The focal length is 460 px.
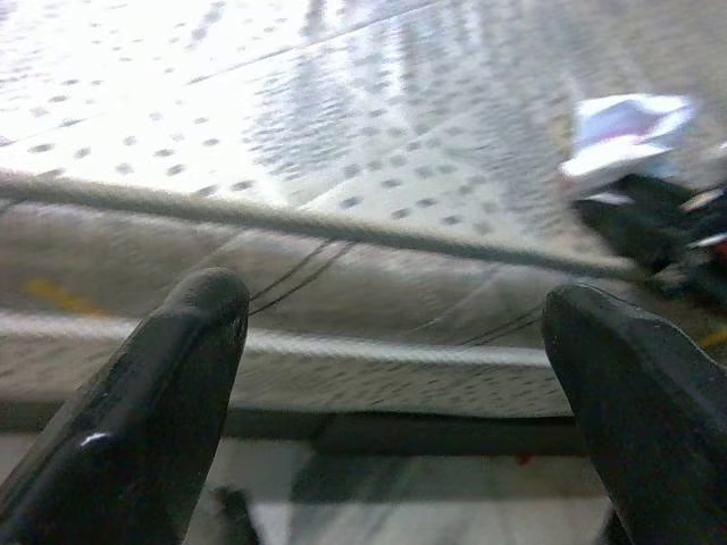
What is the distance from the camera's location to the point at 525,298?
229 millimetres

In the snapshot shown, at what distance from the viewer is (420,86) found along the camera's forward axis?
0.26 m

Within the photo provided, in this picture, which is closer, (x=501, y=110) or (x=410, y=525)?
(x=501, y=110)

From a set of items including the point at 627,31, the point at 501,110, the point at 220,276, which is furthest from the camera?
the point at 627,31

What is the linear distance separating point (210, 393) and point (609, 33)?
16.77 inches

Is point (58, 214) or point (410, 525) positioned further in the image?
point (410, 525)

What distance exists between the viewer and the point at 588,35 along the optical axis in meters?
0.36

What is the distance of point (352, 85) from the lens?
0.25 metres

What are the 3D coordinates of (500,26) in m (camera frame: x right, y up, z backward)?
(0.095, 0.176, -0.327)

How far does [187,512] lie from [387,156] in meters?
0.18

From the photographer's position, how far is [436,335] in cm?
23.5

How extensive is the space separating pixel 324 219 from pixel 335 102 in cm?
7.6

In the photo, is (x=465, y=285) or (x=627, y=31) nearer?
(x=465, y=285)

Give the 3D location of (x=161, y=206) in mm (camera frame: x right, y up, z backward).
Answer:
(-81, 27, -183)

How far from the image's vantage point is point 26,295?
191 millimetres

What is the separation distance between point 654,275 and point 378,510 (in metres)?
0.42

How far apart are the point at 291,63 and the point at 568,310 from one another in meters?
0.21

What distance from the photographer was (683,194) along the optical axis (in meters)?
0.24

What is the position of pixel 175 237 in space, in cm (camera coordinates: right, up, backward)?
(-7.7, 1.4, -18.6)

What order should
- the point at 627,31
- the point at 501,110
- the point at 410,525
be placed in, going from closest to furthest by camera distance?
the point at 501,110
the point at 627,31
the point at 410,525

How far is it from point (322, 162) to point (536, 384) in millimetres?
194

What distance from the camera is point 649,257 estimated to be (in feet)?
0.77

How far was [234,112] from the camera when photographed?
0.22 m
